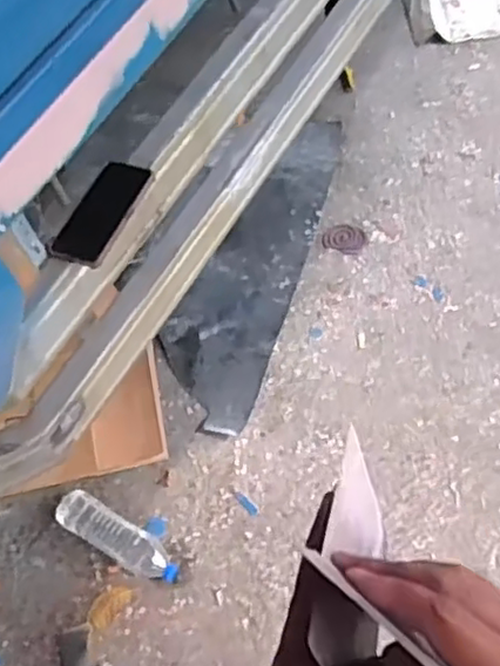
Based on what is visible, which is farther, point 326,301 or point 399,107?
point 399,107

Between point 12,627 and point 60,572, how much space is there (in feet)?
0.444

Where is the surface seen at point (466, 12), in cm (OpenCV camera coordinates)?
(64.8, -95.6, 226.4)

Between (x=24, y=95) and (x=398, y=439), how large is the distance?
108.5 centimetres

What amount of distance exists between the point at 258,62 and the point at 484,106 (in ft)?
3.648

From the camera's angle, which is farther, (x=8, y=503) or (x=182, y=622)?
(x=8, y=503)

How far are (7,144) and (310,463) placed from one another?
1.009 metres

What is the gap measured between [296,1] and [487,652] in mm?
1129

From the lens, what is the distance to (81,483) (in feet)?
5.384

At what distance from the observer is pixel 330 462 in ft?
5.226

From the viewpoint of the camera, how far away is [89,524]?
1.520 m

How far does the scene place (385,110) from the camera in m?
2.111

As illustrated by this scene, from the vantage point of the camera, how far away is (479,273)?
1801 millimetres

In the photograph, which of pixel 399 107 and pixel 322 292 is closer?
pixel 322 292

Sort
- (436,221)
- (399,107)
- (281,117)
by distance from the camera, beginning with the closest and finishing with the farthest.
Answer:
1. (281,117)
2. (436,221)
3. (399,107)

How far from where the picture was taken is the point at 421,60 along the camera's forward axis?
219.7 cm

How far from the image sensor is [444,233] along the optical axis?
1.868 metres

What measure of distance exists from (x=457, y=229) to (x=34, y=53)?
1.312 m

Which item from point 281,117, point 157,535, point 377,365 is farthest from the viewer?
point 377,365

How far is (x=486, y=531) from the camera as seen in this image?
4.923 ft

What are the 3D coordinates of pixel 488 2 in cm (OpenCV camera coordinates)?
(72.1, -99.4, 228.4)

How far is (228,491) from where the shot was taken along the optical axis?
5.180 feet

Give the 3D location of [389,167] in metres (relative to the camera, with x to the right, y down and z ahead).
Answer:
(0.371, -0.441, 2.011)
